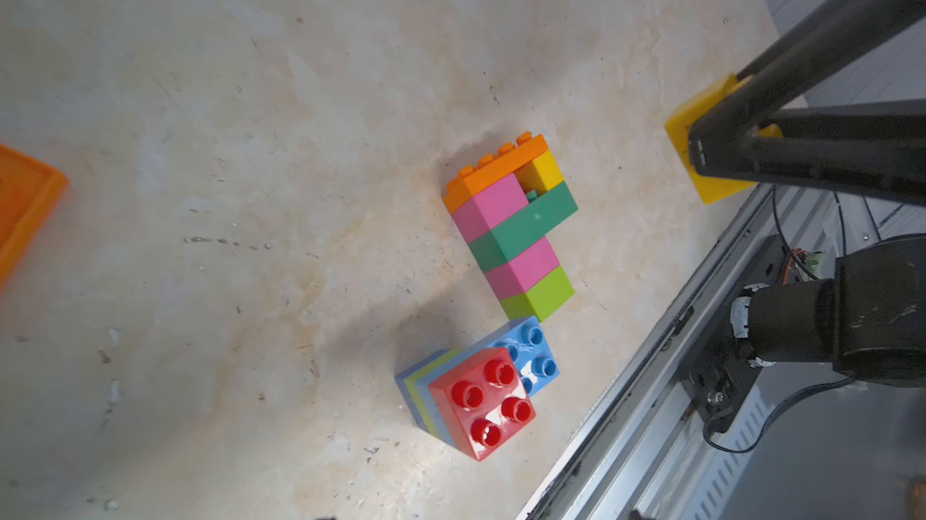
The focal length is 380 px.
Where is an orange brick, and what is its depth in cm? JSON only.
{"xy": [500, 163], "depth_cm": 20.9}
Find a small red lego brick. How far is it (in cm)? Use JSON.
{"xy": [481, 397], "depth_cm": 14.5}
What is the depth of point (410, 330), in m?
0.21
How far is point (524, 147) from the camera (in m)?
0.22
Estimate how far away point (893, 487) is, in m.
0.45
